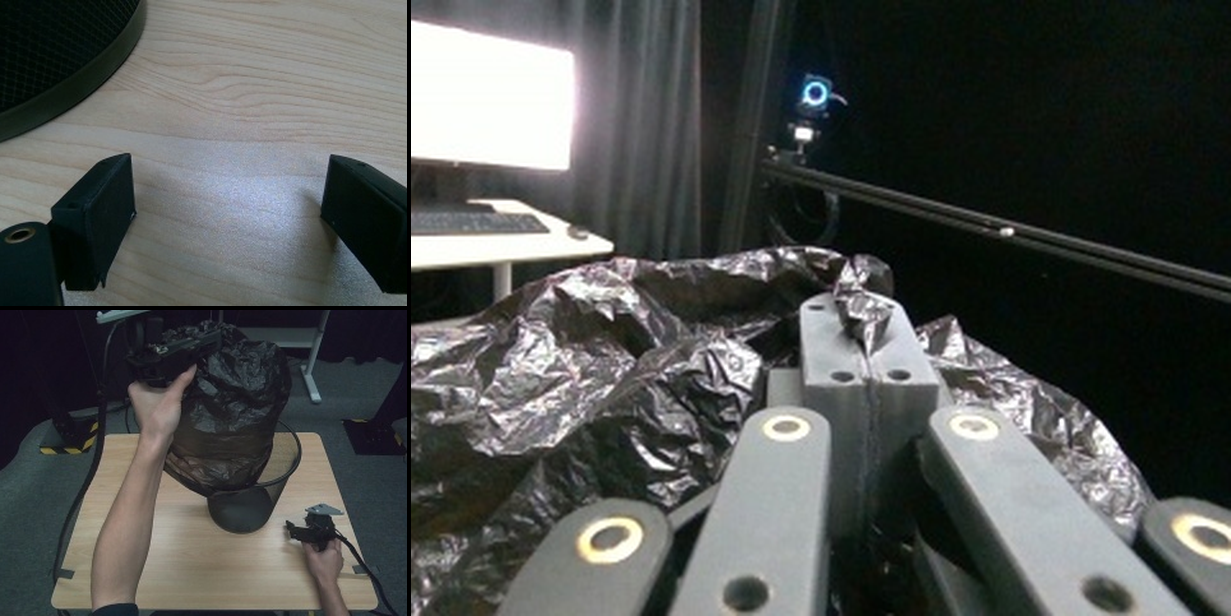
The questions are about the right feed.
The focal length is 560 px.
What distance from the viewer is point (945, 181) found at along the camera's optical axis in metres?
1.248

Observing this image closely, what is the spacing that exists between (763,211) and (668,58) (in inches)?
42.44

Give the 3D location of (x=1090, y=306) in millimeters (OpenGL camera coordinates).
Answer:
(526, 2, -1113)

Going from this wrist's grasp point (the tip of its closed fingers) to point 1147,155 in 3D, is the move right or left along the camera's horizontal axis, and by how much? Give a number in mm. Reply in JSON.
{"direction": "right", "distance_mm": 589}

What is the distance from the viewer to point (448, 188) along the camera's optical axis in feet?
5.073

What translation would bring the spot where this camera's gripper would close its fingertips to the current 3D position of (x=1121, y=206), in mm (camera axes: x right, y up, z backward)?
(560, 198, -957)

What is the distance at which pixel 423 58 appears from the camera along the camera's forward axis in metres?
1.329

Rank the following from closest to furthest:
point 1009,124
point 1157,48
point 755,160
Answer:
point 1157,48, point 1009,124, point 755,160

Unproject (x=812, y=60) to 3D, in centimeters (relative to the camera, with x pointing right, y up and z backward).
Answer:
(-2.4, 61.9, -139.1)

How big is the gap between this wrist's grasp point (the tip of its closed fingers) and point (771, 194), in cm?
145.3

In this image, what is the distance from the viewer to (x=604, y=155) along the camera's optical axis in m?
2.092

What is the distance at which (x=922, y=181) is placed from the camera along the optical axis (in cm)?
127.9

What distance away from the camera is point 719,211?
1.496 m

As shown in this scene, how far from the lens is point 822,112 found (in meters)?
1.384

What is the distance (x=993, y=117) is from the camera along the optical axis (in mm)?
1174

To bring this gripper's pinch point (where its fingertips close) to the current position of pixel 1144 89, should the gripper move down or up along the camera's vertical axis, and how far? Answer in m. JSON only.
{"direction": "up", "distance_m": 0.402}

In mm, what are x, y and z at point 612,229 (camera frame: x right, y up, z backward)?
(-861, 322, -2245)

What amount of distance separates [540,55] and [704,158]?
566 millimetres

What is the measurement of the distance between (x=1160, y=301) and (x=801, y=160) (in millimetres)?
858

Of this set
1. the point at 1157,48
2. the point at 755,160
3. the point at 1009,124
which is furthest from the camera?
the point at 755,160

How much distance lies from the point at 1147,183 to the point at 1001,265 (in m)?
0.299

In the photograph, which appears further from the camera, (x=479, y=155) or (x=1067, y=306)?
(x=479, y=155)

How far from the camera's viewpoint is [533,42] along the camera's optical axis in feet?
4.876

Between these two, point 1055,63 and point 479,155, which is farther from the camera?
point 479,155

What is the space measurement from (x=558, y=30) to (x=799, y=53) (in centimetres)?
94.0

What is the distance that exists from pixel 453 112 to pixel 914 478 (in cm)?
174.6

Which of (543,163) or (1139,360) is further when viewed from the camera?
(543,163)
